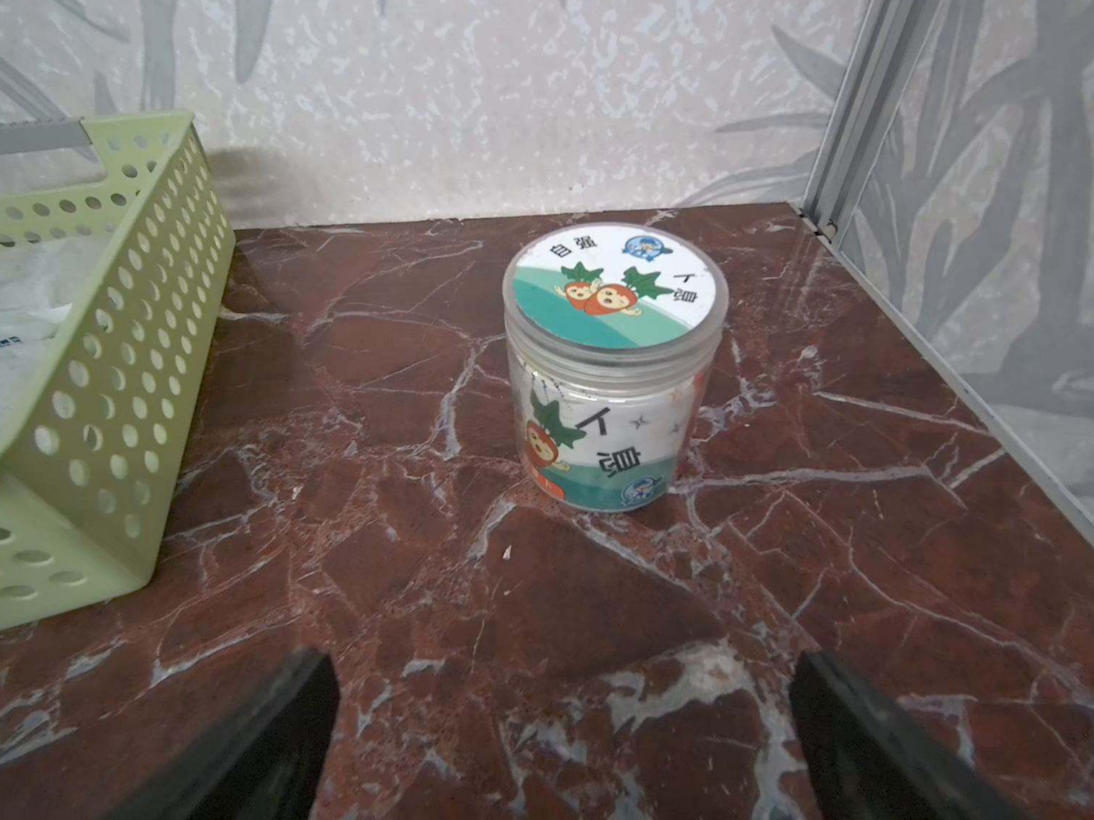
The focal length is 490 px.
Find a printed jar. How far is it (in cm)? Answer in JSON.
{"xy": [613, 293], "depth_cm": 17.8}
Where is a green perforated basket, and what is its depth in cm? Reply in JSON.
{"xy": [24, 533], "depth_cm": 15.3}
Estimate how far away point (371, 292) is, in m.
0.327
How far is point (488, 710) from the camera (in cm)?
16.4
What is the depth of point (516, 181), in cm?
42.2
